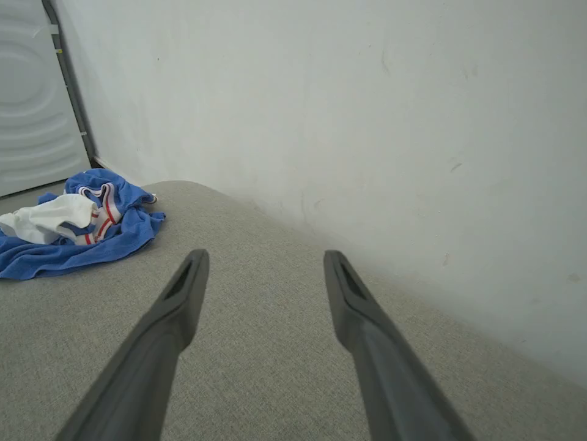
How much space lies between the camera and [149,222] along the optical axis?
1.277 ft

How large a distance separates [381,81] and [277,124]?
209 mm

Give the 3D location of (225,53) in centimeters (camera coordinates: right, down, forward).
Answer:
(-13.3, -32.4, 57.5)

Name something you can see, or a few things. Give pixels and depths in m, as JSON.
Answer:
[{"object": "white appliance", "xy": [18, 110], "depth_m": 1.169}, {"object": "white wall", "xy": [367, 122], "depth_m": 0.429}]

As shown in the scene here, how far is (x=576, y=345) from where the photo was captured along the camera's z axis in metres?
0.35

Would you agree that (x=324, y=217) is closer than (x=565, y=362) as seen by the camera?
No

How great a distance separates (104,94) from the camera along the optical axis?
3.666 feet

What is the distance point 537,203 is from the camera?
330mm

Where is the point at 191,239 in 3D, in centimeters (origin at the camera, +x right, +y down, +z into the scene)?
(-13.9, 2.6, 40.2)

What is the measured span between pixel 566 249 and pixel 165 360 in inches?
15.83

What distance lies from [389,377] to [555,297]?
15.39 inches

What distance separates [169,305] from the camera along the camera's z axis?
8.0 cm

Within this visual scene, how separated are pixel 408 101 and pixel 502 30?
110 mm

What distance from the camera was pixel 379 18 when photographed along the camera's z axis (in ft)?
1.20

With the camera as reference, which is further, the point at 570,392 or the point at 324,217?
the point at 324,217

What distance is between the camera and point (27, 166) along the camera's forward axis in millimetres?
1269

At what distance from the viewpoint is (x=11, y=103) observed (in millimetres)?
1140

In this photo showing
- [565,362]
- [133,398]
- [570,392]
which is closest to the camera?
[133,398]
